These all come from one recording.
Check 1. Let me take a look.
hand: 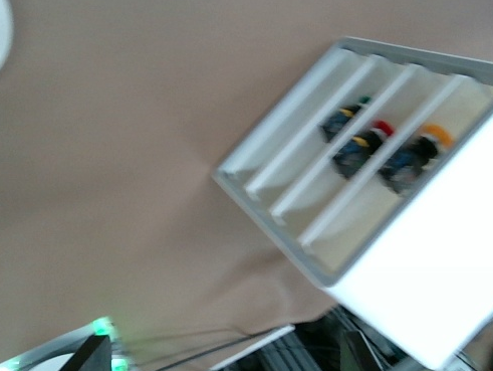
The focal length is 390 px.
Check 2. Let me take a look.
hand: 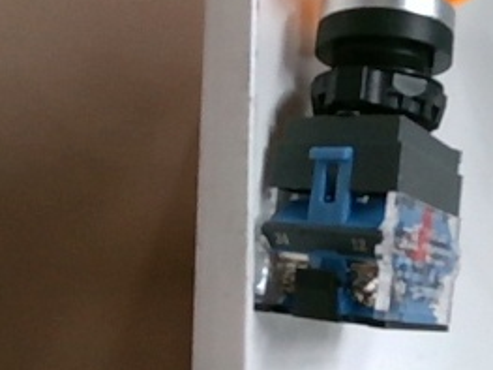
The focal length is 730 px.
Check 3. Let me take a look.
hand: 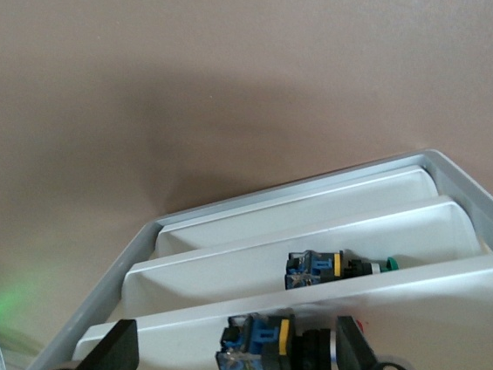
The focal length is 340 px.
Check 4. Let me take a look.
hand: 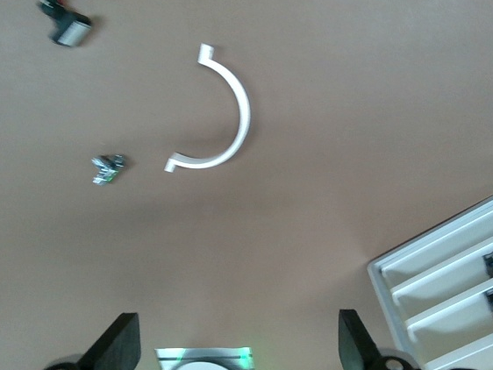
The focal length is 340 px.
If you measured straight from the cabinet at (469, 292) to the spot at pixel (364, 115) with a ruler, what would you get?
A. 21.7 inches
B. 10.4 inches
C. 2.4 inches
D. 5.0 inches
B
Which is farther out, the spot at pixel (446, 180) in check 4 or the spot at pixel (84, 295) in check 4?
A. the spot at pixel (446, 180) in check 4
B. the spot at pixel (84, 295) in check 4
B
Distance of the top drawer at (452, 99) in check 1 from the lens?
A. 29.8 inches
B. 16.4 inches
B
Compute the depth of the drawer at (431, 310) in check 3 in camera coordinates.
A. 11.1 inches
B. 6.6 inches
B
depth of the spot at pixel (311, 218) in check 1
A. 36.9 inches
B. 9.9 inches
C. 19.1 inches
C
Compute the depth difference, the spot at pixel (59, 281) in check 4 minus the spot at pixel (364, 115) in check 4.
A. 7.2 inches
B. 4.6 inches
A
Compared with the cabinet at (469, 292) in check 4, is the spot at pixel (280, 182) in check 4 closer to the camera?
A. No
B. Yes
A
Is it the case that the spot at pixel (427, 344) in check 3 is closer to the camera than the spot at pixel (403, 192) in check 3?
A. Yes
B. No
A
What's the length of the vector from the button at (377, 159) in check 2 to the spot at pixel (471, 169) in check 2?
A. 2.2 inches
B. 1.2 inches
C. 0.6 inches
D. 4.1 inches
D
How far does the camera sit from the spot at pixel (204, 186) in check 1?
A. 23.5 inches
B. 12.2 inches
A
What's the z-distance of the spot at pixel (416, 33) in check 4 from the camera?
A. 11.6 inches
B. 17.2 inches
B
